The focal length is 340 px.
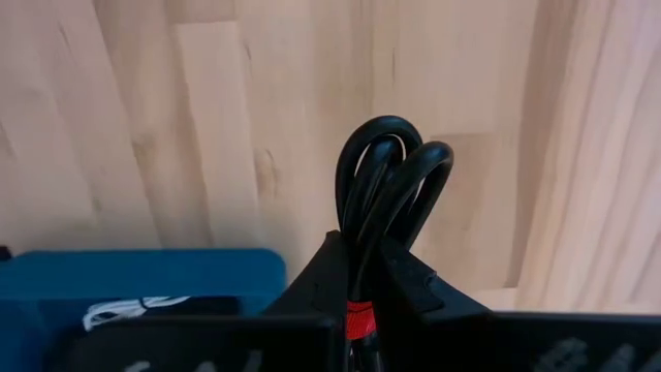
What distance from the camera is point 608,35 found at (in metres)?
0.23

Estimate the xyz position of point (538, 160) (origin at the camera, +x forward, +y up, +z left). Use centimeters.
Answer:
(26.4, 2.2, -16.7)

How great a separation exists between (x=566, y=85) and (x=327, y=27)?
0.18 metres

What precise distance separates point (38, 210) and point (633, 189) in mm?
497

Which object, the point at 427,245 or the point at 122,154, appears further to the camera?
the point at 427,245

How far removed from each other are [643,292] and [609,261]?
54 millimetres

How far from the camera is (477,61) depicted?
0.24 metres

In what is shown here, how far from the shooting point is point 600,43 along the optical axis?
0.23m

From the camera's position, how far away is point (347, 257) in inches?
3.40

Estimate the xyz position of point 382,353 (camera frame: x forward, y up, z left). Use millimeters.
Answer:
(87, -44, -14)

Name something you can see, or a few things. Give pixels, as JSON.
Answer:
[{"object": "red band", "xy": [359, 323]}]

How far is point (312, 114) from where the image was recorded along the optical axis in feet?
0.82

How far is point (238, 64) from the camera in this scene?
0.777 ft

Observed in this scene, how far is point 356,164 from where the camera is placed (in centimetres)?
10.6

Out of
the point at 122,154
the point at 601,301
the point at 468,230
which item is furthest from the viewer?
the point at 601,301

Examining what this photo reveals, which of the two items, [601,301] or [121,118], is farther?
[601,301]

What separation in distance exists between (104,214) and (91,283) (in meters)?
0.06

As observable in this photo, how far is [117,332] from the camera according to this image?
34mm
